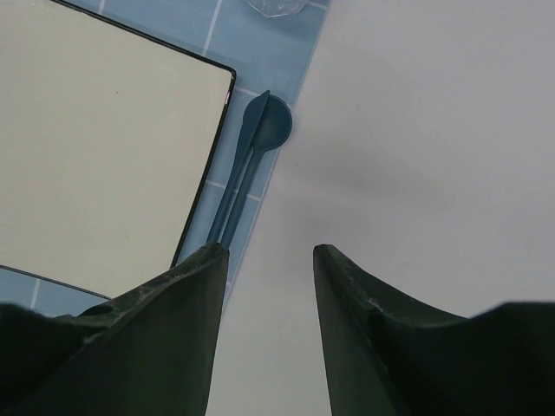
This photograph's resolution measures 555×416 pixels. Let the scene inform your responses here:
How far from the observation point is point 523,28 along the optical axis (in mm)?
289

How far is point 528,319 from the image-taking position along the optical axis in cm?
3.3

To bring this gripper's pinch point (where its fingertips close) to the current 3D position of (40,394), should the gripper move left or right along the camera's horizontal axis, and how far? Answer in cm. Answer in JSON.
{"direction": "left", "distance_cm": 2.3}

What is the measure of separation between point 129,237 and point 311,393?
9.52 inches

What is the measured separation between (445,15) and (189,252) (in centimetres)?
29.8

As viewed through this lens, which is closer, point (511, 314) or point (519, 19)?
point (511, 314)

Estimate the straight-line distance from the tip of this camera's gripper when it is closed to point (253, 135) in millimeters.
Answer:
148

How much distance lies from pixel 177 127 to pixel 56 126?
0.309 feet

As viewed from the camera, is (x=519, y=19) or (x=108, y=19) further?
(x=519, y=19)

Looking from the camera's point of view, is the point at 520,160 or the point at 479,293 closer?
the point at 520,160

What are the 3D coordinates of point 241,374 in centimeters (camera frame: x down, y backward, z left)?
(17.0, -33.9, 3.4)

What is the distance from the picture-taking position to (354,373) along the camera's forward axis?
0.081 m

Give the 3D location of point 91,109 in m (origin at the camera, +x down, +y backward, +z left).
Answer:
(-0.075, -0.265, 0.144)

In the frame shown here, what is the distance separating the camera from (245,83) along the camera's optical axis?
27.8 centimetres

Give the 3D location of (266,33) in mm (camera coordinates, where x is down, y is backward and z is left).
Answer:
(-138, -271, 7)

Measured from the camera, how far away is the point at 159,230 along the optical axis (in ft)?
0.952

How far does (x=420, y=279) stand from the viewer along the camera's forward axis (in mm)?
335

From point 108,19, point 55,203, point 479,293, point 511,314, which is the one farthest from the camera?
point 479,293

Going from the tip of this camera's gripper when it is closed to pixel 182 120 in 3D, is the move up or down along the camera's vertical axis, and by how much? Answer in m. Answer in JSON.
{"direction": "up", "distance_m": 0.086}

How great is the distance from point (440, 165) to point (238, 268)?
0.685 ft

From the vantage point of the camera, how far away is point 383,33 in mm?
280

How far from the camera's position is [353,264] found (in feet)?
0.374

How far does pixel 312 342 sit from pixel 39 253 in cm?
26.2

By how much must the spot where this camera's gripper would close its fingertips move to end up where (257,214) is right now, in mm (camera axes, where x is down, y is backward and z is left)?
(-11, -154, 14)

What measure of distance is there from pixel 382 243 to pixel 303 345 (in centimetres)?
12.8

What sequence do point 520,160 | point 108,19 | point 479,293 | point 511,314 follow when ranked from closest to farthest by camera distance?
1. point 511,314
2. point 108,19
3. point 520,160
4. point 479,293

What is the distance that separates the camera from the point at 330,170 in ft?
0.990
